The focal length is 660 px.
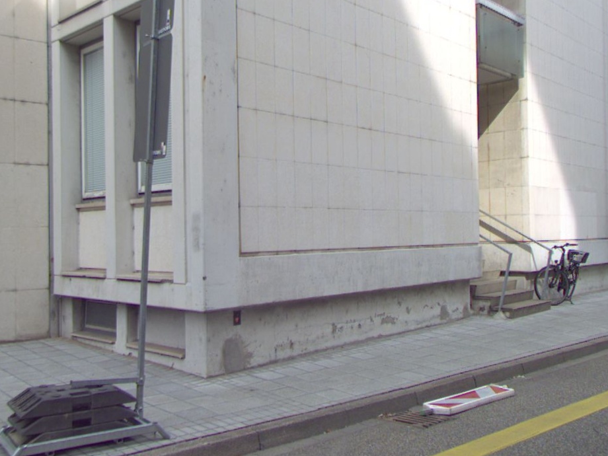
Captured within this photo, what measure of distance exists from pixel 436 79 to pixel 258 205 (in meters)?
4.18

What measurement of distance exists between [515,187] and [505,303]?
2.67m

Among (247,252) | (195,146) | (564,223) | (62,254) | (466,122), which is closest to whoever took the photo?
(195,146)

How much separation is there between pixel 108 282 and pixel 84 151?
1.92 meters

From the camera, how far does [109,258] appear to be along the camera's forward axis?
7.47 metres

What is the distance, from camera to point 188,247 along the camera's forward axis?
6.62m

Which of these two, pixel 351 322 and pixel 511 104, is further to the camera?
pixel 511 104

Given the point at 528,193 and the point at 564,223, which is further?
the point at 564,223

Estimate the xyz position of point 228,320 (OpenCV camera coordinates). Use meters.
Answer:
(-0.80, 0.93, 6.84)

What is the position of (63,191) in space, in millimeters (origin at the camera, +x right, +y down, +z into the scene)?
(-3158, -450, 8319)

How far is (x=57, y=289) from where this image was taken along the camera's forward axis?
27.4 ft

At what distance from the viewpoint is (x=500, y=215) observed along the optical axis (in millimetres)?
12711

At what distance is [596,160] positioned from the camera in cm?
1494

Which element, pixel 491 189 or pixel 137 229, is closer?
pixel 137 229

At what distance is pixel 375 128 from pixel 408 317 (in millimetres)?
2619

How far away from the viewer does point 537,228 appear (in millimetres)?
12534

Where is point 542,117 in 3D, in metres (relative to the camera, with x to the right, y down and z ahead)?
(4.39, -1.97, 12.76)

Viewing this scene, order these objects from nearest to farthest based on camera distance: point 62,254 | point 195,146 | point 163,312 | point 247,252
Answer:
point 195,146
point 247,252
point 163,312
point 62,254

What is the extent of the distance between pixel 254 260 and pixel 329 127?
6.52ft

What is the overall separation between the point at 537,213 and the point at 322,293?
20.8ft

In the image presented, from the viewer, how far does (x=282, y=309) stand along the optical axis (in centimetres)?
748

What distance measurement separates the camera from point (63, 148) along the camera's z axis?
27.4ft

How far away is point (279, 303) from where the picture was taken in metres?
7.41
